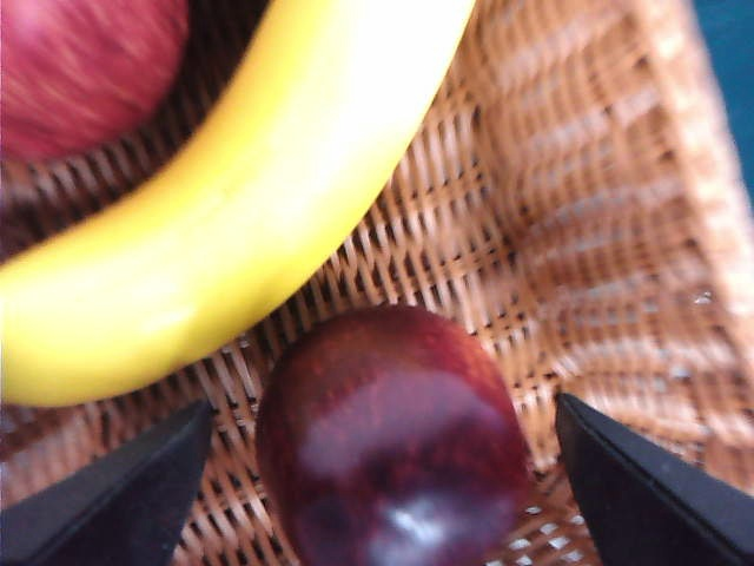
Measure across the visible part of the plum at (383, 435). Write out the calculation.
Actual size ≈ 6.1 cm
Edge pixels: (256, 435), (523, 435)
Size in the image = 523 - 256 = 267 px
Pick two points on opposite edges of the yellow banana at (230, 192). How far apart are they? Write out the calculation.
Actual size ≈ 4.1 cm
Edge pixels: (186, 146), (310, 275)
Size in the image = sqrt((310 - 186)^2 + (275 - 146)^2) = 179 px
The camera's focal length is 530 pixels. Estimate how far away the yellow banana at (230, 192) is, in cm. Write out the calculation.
Depth = focal length * actual size / size in the image = 530 * 4.1 / 179 = 12.1 cm
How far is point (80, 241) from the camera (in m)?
0.109
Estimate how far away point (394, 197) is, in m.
0.163
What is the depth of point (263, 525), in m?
0.163
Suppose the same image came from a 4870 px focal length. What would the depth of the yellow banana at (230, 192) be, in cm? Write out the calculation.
Depth = focal length * actual size / size in the image = 4870 * 4.1 / 179 = 111.5 cm
